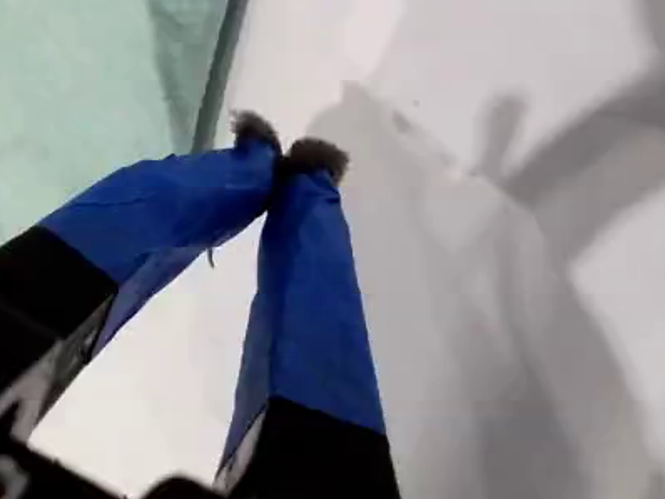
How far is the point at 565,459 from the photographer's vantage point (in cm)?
18.0

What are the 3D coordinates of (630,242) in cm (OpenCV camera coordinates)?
(5.9, -0.1, 16.8)

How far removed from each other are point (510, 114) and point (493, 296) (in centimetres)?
4.0

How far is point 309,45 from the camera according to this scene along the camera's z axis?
0.209 m

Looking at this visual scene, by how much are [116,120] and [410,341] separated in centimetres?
11.7

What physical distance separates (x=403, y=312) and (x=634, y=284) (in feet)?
0.175

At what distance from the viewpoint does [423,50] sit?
19.0 cm

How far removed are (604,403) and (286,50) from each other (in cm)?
11.4

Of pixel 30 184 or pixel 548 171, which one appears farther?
pixel 30 184

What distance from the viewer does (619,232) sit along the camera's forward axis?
0.169 metres

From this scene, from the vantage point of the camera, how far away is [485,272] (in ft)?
0.612

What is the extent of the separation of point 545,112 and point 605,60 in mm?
15

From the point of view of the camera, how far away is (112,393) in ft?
0.881

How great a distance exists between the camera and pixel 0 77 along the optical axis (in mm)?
283

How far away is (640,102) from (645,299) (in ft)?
0.127

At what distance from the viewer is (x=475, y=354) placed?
19.0 cm

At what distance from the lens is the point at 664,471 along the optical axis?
169mm

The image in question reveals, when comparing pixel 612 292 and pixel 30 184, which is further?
pixel 30 184

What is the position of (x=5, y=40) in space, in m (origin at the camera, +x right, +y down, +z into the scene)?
(-0.113, -0.073, 0.278)

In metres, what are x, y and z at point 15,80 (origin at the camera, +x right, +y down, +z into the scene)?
(-0.110, -0.059, 0.278)
